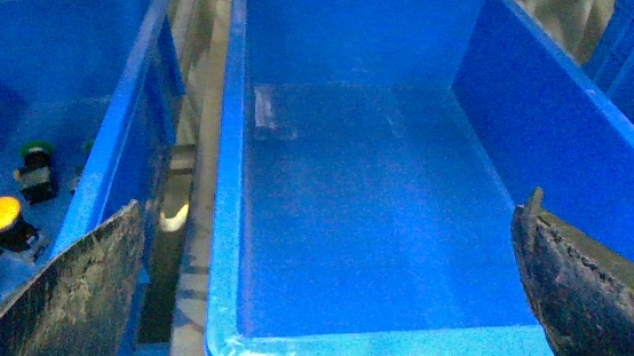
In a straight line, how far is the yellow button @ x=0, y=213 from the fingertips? Approximately 41.8 centimeters.
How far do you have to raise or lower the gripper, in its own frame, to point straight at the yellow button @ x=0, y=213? 21.2 centimeters down.
